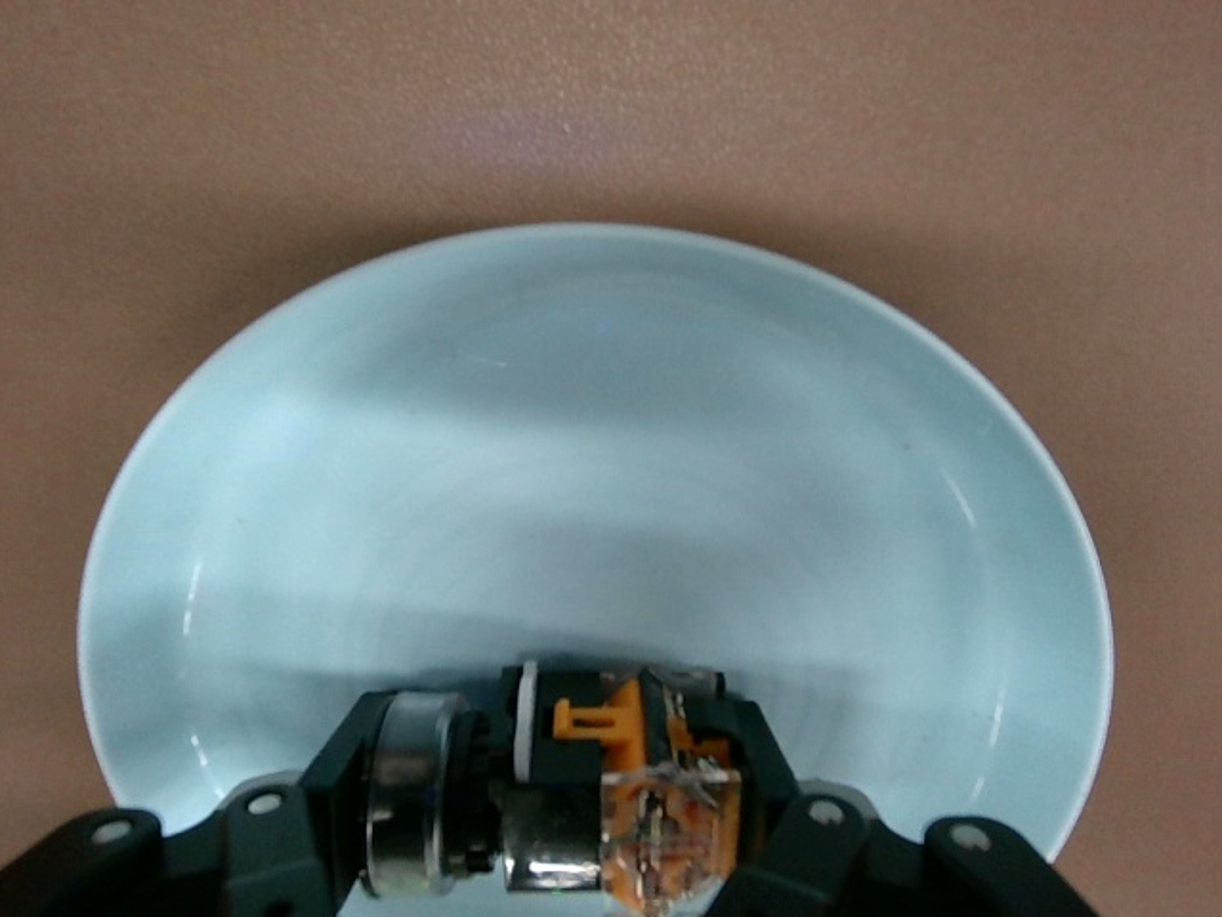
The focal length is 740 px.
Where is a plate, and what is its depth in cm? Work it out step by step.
Pixel: (554, 444)
Endpoints: (100, 519), (1091, 547)
Apparent size = √((1091 - 100)² + (547 - 519)²) = 991 px
True size ≈ 16.2 cm
Depth = focal length · true size / apparent size = 740 · 16.2 / 991 = 12.1 cm
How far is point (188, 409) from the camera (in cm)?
11.4
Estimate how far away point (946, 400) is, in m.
0.118
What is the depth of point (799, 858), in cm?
9.7
